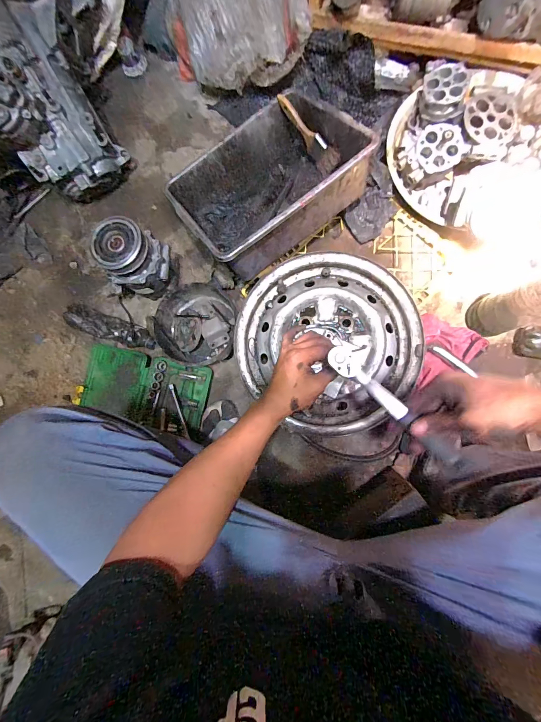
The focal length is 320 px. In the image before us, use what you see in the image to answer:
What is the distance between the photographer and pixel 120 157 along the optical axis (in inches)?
31.85

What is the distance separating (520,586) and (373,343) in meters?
0.39

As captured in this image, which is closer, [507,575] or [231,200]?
[507,575]

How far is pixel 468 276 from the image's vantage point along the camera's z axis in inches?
28.06

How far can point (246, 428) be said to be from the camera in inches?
16.05

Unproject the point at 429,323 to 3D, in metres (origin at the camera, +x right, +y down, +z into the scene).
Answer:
(0.345, -0.082, 0.687)

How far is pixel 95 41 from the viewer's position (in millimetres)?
789

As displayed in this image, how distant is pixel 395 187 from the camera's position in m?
0.74

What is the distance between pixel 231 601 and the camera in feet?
1.17

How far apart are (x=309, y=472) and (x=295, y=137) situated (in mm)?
789

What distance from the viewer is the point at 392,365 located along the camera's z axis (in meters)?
0.64

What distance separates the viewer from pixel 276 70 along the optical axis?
758mm

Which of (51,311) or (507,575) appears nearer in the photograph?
(507,575)

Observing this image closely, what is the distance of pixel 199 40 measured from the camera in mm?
767

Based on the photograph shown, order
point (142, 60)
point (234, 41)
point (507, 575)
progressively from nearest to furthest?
1. point (507, 575)
2. point (234, 41)
3. point (142, 60)

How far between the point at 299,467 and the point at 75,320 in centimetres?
63.9

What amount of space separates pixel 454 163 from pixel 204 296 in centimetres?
62.9

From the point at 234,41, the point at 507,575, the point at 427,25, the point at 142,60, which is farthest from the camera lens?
the point at 142,60

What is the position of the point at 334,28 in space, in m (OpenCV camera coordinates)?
(0.139, -0.723, 0.691)

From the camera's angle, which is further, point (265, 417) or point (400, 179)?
point (400, 179)

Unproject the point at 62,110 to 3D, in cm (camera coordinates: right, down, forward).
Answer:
(-45.9, -55.3, 70.2)

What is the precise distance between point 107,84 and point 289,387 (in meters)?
1.01

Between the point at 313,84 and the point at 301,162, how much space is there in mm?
175
